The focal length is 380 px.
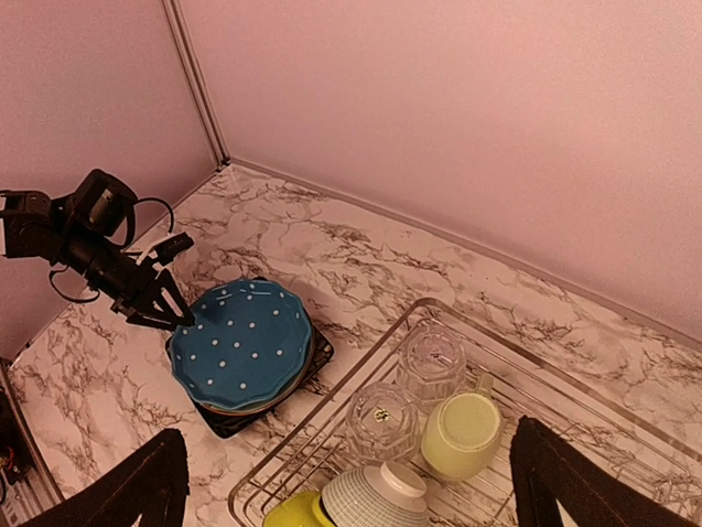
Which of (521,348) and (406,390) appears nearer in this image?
(406,390)

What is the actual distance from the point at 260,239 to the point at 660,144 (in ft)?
2.084

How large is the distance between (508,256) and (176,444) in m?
0.580

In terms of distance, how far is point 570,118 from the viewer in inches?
15.19

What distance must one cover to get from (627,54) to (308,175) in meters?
0.620

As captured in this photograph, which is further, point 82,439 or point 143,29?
point 143,29

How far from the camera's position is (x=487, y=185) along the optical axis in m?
0.532

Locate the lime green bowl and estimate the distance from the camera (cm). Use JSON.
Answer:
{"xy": [291, 512], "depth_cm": 28.4}

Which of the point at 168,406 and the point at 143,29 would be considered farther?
the point at 143,29

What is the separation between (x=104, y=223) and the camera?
381 mm

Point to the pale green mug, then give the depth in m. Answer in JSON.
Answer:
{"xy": [462, 433], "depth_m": 0.294}

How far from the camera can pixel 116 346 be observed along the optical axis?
1.783ft

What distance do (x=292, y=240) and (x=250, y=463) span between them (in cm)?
37.8

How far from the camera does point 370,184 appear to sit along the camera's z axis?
2.240 ft

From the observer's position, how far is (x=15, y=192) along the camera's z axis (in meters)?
0.322

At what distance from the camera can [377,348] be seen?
0.502 m

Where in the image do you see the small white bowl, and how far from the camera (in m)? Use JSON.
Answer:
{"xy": [385, 495], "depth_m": 0.284}

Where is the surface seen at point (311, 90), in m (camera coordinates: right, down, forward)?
(-0.068, -0.298, 0.608)

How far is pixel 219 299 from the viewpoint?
53.2cm

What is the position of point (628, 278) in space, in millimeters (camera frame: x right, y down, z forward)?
(418, 23, 466)
